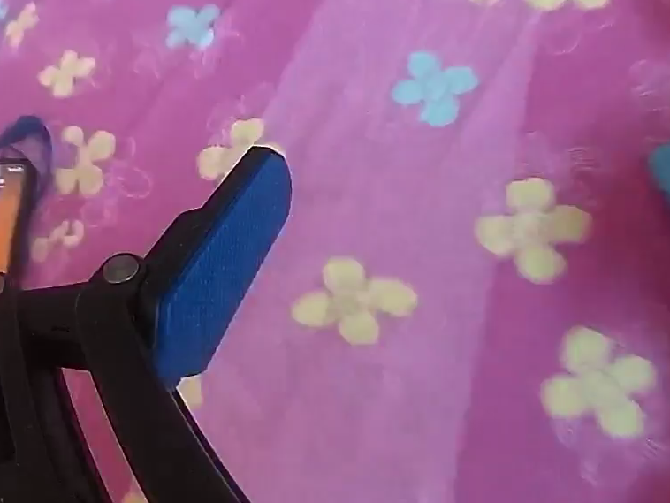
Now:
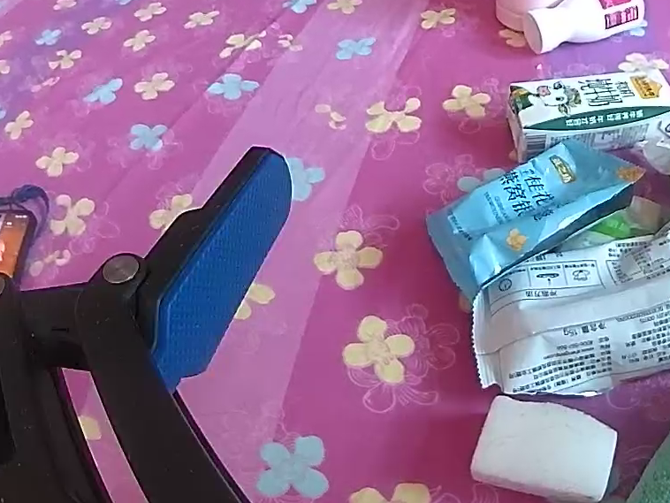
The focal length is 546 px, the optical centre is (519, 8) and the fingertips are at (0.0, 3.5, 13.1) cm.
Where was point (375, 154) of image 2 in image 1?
[551, 45]
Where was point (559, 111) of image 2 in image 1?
out of view
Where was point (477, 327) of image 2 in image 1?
out of view
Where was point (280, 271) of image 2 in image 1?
[422, 256]
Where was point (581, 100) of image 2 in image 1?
out of view
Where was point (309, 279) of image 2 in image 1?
[475, 270]
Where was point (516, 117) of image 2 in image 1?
out of view
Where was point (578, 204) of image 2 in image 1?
out of view
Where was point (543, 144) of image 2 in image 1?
out of view
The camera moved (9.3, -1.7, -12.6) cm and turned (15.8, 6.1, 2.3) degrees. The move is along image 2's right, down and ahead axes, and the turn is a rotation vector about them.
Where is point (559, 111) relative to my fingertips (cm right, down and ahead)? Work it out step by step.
Same point in image 1: out of view, so can't triangulate
Estimated depth: about 36.4 cm
Right of the camera = (x - centre x) * depth / focal length = (559 - 519) * 36.4 / 546 = 2.7 cm
Down from the camera = (y - centre y) * depth / focal length = (111 - 8) * 36.4 / 546 = 6.9 cm
From the fingertips = (right, down, depth) - fingertips = (2.7, 6.9, 36.4) - (0.0, 3.5, 13.1) = (2.7, 3.4, 23.3) cm
Between the fingers? no
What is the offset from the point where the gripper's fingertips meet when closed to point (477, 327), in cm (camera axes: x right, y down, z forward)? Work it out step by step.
Same point in image 1: out of view, so can't triangulate
Estimated depth: about 23.7 cm
Right of the camera: about -2.1 cm
Down from the camera: about 15.8 cm
From the fingertips = (right, down, depth) - fingertips = (-2.1, 15.8, 23.7) - (0.0, 3.5, 13.1) = (-2.1, 12.3, 10.6) cm
Between the fingers? no
